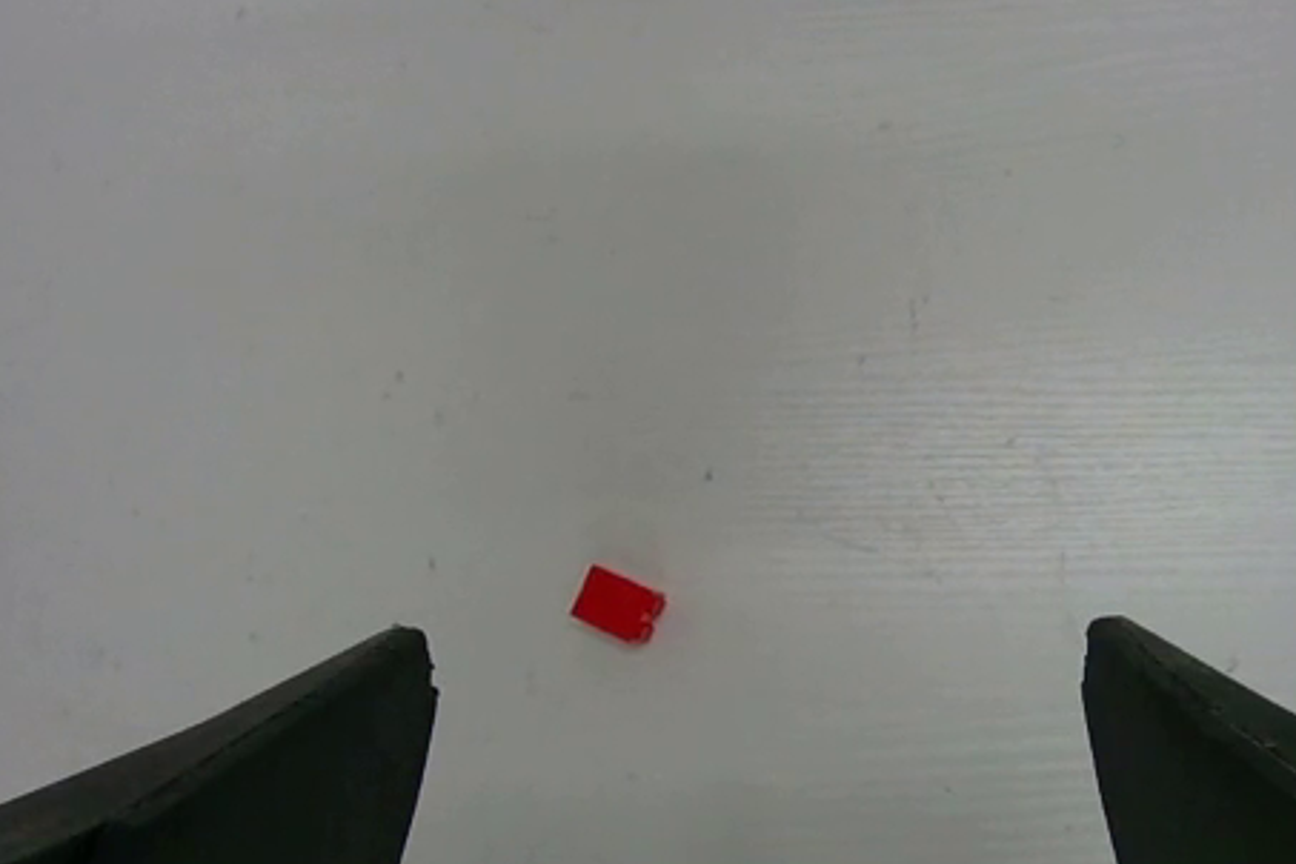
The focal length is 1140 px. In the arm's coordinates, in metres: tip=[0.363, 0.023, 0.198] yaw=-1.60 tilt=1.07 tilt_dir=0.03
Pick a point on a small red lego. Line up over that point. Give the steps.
Small red lego: at (622, 607)
Spot straight below the gripper: (853, 689)
Offset right in the image: about -0.064 m
Offset up in the image: about 0.023 m
Image right, in the arm's axes = (cos(yaw), sin(yaw)) = (cos(-1.60), sin(-1.60)) = (-0.029, -1.000)
Image up, in the arm's axes = (-sin(yaw), cos(yaw)) = (1.000, -0.029)
Move = offset right * image right + offset up * image up = -0.064 * (-0.029, -1.000) + 0.023 * (1.000, -0.029) = (0.025, 0.063) m
New position = tip + move = (0.363, 0.023) + (0.025, 0.063) = (0.388, 0.086) m
Distance to move = sqrt(0.025^2 + 0.063^2) = 0.068 m
Already lined up (within 0.02 m)? 0.068 >= 0.02, so no
